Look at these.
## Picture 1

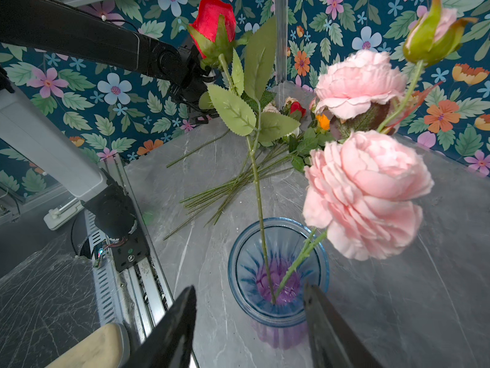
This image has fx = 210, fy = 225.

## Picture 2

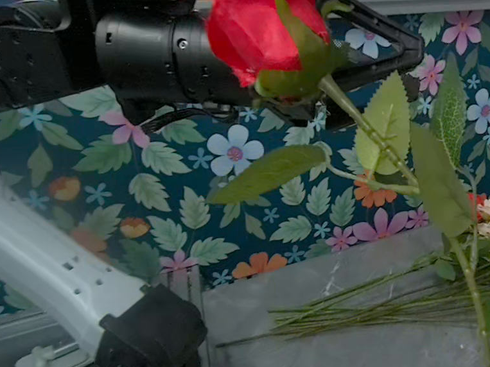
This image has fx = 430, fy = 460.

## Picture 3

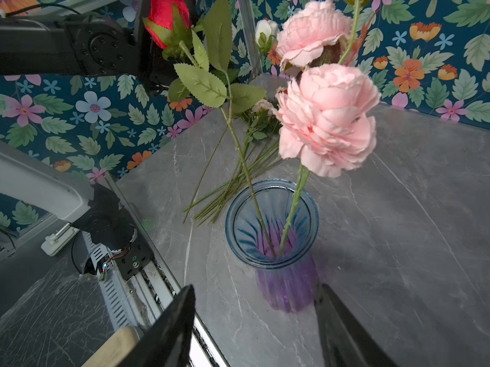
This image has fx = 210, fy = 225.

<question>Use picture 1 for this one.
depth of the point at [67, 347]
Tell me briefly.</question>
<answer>Around 387 mm.</answer>
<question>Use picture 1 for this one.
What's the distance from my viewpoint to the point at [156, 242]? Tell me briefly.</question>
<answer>497 mm or so.</answer>
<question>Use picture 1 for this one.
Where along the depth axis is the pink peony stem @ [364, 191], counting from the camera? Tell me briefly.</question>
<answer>111 mm or so.</answer>
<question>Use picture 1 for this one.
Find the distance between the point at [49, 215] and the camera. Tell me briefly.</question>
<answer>Estimated at 561 mm.</answer>
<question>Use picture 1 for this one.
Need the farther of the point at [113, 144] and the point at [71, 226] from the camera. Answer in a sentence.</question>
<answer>The more distant is the point at [113, 144].</answer>
